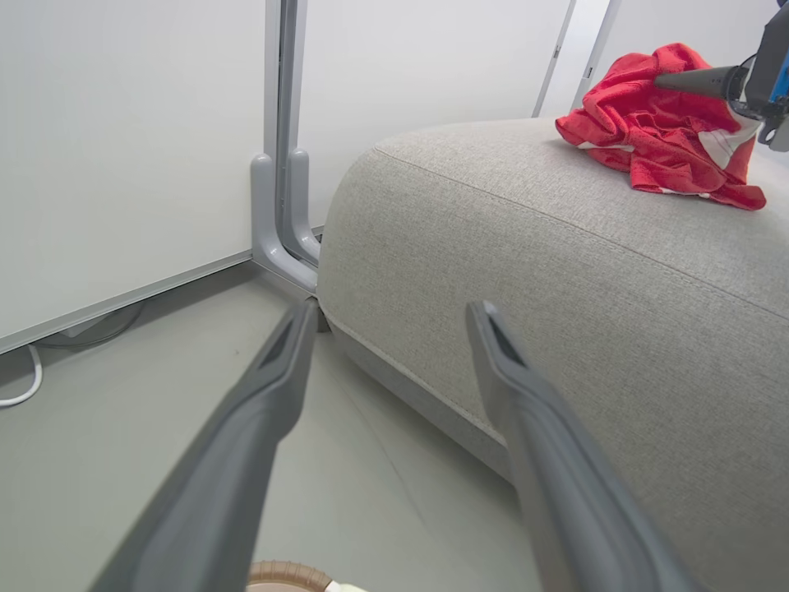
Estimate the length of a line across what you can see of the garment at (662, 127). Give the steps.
Physical span ≈ 17.8 cm
Endpoints: (607, 73), (743, 208)
Apparent span = √((743 − 607)² + (208 − 73)²) = 192 px
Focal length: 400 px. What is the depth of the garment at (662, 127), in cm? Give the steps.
Distance from the camera = focal length × physical span ÷ apparent span = 400 × 17.8 ÷ 192 = 37.1 cm
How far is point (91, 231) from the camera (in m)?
0.474
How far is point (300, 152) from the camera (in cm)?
68.7
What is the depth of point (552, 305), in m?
0.323
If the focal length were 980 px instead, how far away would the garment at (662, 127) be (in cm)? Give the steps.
Distance from the camera = focal length × physical span ÷ apparent span = 980 × 17.8 ÷ 192 = 90.9 cm
